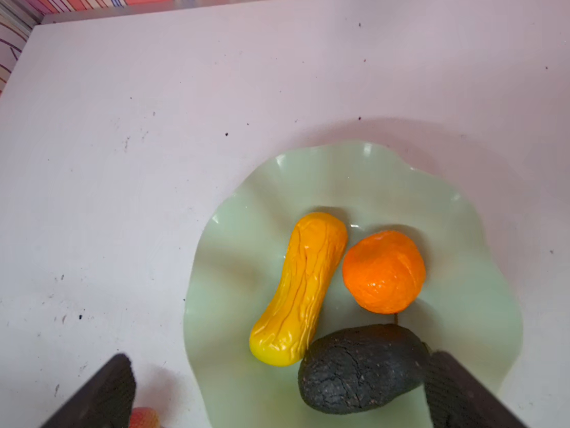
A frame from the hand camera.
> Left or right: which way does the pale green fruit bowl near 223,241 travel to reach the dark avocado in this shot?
right
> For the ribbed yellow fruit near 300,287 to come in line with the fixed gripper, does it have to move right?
nope
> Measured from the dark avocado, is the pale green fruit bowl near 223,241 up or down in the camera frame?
up
